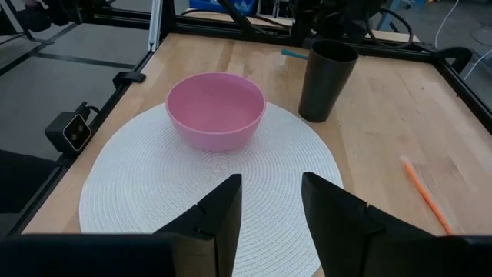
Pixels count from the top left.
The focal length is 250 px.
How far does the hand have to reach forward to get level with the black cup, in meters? 0.318 metres
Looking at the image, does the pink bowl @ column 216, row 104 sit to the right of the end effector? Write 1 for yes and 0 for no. 0
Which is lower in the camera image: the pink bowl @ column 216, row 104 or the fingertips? the fingertips
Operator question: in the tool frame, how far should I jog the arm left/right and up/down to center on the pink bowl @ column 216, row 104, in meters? left: 0.064 metres and down: 0.040 metres
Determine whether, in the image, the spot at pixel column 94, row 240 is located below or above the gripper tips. below
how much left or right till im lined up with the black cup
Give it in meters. right: 0.106 metres
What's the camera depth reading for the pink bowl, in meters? 0.438 metres
